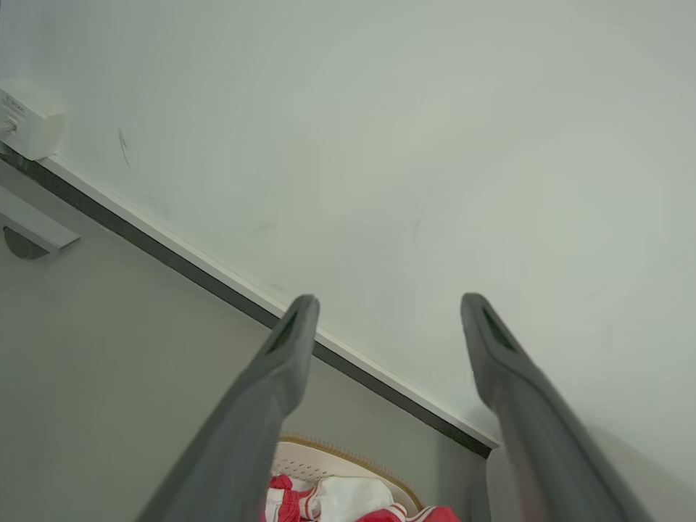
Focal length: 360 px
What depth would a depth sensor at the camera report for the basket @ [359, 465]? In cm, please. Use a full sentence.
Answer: As far as I can tell, the basket @ [359, 465] is 49.1 cm from the camera.
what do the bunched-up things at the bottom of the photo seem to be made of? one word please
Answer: fabric
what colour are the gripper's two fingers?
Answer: the gripper's fingers are grey.
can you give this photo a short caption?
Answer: gripper near a wall, above a laundry basket
